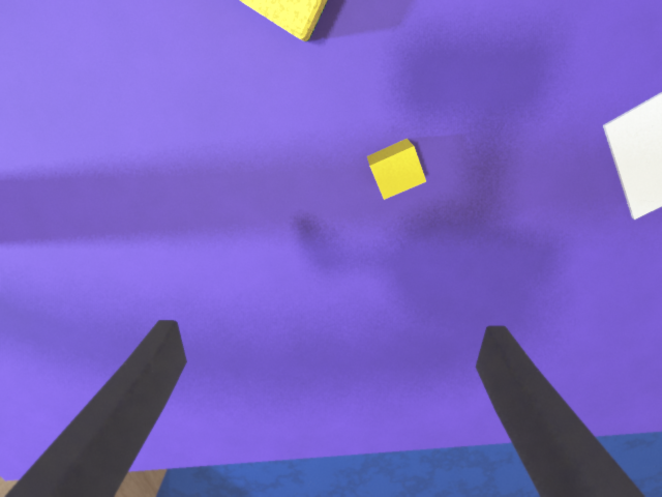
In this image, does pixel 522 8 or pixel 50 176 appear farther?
pixel 50 176

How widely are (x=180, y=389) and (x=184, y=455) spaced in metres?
0.099

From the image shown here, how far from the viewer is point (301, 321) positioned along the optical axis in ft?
0.993

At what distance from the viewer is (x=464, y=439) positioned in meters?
0.370

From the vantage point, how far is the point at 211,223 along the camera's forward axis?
0.861 ft

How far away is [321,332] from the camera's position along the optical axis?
0.308 m

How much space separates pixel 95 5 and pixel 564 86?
274 mm

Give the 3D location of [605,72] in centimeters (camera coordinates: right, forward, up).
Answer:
(16.2, 21.5, 10.4)

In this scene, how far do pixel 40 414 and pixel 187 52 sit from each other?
375 mm

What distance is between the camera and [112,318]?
0.303 metres

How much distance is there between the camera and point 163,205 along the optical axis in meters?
0.257

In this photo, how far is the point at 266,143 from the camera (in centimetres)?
23.6

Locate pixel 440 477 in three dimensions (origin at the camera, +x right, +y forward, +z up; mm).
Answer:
(465, 1550, -976)

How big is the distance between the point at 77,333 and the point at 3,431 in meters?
0.174

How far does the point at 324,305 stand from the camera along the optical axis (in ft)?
0.968

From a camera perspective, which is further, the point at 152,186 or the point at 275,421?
the point at 275,421

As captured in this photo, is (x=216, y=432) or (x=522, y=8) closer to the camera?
(x=522, y=8)
